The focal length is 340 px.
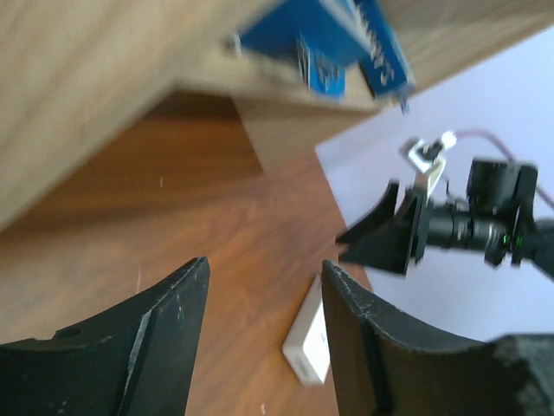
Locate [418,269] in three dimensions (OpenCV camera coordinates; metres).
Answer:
(0.304, 0.132, 0.752)

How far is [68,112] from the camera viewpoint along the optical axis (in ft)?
0.415

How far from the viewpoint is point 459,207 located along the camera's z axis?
415 mm

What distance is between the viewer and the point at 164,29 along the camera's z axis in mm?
99

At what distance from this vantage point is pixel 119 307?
0.090 meters

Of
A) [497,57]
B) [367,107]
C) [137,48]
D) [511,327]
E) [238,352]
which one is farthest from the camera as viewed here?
[511,327]

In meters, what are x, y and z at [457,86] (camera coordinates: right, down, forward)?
(0.339, -0.241, 0.648)

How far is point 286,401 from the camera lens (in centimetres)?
40.1

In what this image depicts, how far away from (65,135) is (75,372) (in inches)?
4.30

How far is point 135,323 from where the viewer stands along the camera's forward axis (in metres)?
0.078

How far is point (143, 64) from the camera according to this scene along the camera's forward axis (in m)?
0.105

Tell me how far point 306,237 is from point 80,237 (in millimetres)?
370

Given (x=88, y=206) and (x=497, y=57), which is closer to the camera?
(x=88, y=206)

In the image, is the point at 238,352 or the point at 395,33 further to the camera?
the point at 395,33

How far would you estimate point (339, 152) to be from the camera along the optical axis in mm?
787

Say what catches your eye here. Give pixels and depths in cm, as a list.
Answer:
- white box (310,346): 42.0 cm

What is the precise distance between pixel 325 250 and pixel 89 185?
42.0 cm

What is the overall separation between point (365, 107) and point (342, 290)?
26.1 centimetres
